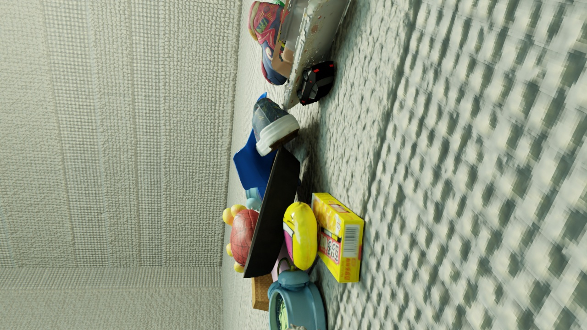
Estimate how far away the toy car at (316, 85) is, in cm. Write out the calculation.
Opposite edges: (333, 61), (302, 104)
Physical size ≈ 8.0 cm
Size in pixels = √((333 − 302)² + (104 − 61)²) = 53 px
Focal length ≈ 420 px
Depth = focal length × physical size ÷ size in pixels = 420 × 8.0 ÷ 53 = 63.4 cm
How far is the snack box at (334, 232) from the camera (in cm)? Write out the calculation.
Opposite edges: (327, 192), (341, 283)
Physical size ≈ 11.9 cm
Size in pixels = √((341 − 327)² + (283 − 192)²) = 92 px
Depth = focal length × physical size ÷ size in pixels = 420 × 11.9 ÷ 92 = 54.3 cm
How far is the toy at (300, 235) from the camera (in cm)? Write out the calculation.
Opposite edges: (300, 201), (300, 269)
Physical size ≈ 9.3 cm
Size in pixels = 269 − 201 = 68 px
Depth = focal length × physical size ÷ size in pixels = 420 × 9.3 ÷ 68 = 57.4 cm
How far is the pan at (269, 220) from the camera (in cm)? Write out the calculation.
Opposite edges: (290, 152), (255, 277)
Physical size ≈ 23.7 cm
Size in pixels = √((290 − 255)² + (277 − 152)²) = 130 px
Depth = focal length × physical size ÷ size in pixels = 420 × 23.7 ÷ 130 = 76.6 cm
